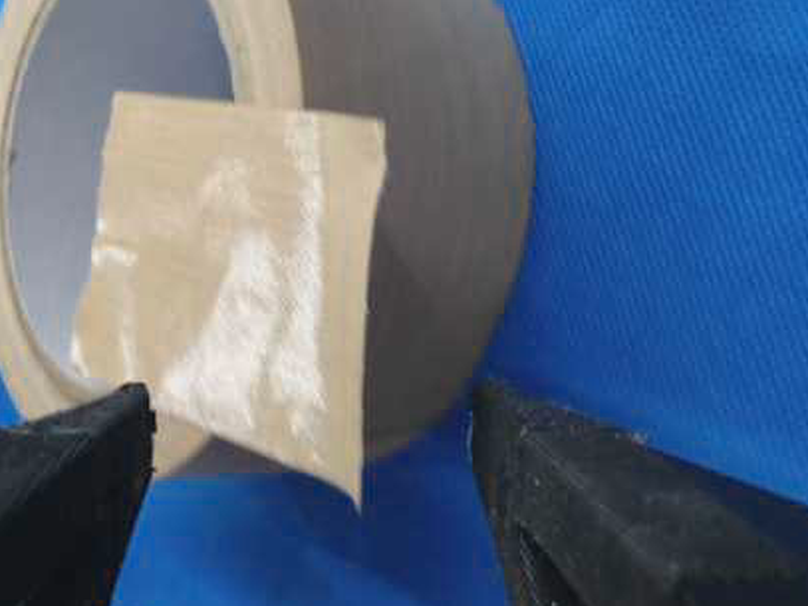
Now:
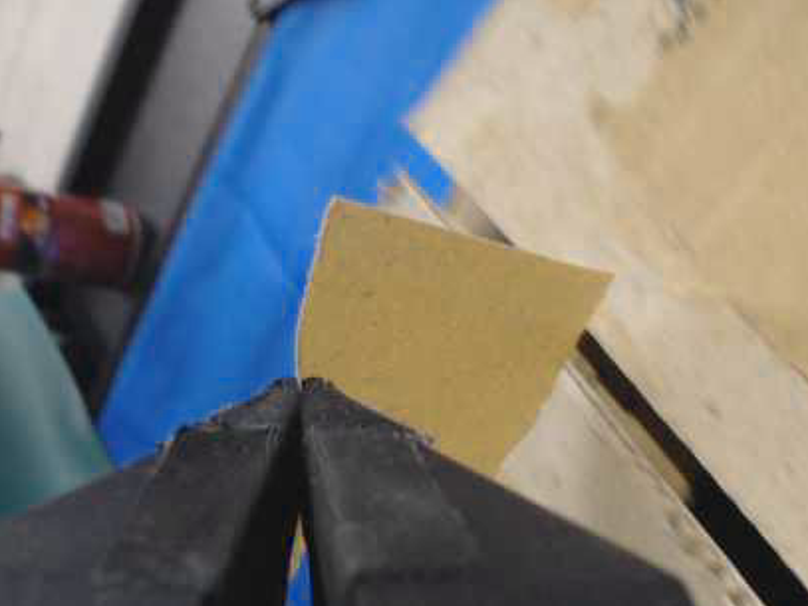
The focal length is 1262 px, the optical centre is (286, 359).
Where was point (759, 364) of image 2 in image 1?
out of view
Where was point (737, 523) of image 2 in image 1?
out of view
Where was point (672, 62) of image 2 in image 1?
out of view
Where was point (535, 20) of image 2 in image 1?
out of view
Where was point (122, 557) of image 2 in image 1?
on the gripper
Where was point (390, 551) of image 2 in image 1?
on the gripper
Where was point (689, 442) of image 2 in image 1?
out of view
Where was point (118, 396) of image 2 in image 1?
out of view
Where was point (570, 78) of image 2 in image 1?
out of view
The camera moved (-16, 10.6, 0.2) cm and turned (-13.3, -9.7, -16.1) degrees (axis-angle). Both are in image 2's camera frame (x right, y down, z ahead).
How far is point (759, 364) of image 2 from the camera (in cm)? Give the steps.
Same point in image 1: out of view, so can't triangulate
Estimated depth ≈ 20.3 cm
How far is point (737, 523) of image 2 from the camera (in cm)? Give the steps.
Same point in image 1: out of view, so can't triangulate
Estimated depth ≈ 21.8 cm
